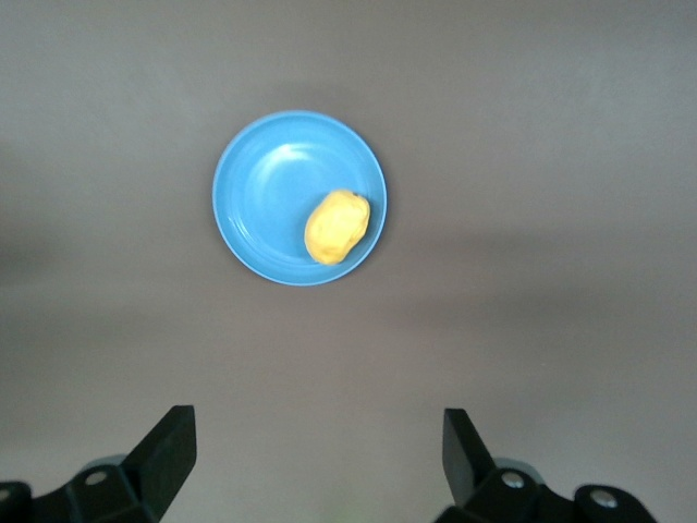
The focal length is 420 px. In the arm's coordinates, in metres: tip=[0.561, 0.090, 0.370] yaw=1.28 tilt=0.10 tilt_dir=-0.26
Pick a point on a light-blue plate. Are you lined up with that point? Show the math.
Light-blue plate: at (291, 157)
Spot straight below the gripper: (337, 254)
Offset right in the image ≈ -0.053 m
Offset up in the image ≈ 0.108 m
Image right, in the arm's axes = (cos(yaw), sin(yaw)) = (cos(1.28), sin(1.28)) = (0.287, 0.958)
Image up, in the arm's axes = (-sin(yaw), cos(yaw)) = (-0.958, 0.287)
Move = offset right · image right + offset up · image up = -0.053 · (0.287, 0.958) + 0.108 · (-0.958, 0.287) = (-0.119, -0.020) m
New position = tip + move = (0.561, 0.090) + (-0.119, -0.020) = (0.442, 0.070) m
Length of the move = √((-0.119)² + (-0.020)²) = 0.121 m
Lined up (within 0.02 m)? 0.121 ≥ 0.02, so no
